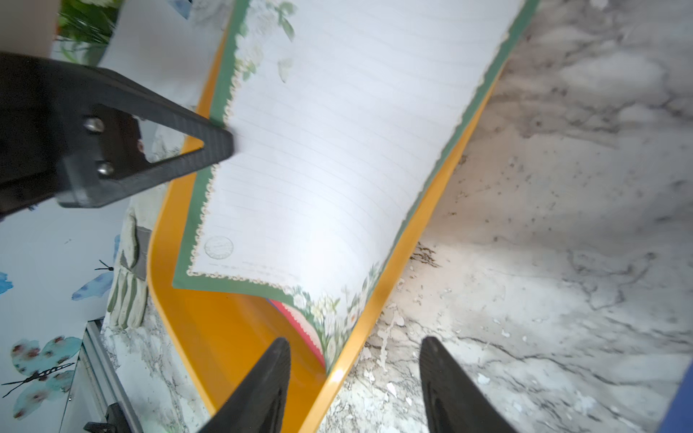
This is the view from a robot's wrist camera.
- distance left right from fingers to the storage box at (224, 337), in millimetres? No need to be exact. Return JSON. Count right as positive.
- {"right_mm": -116}
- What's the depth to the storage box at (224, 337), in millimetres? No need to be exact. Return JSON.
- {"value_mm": 224}
